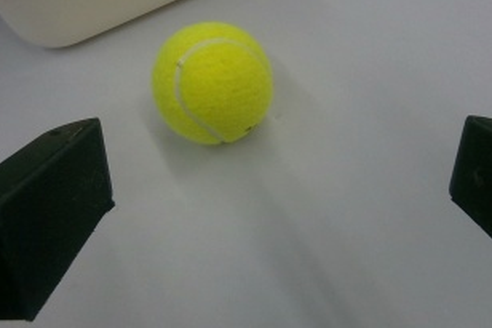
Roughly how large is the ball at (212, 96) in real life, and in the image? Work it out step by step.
Actual size: about 6.5 cm
Edge pixels: (212, 21), (212, 144)
Apparent size = 144 - 21 = 123 px
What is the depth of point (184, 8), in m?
0.281
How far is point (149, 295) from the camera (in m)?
0.170
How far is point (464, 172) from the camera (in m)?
0.086
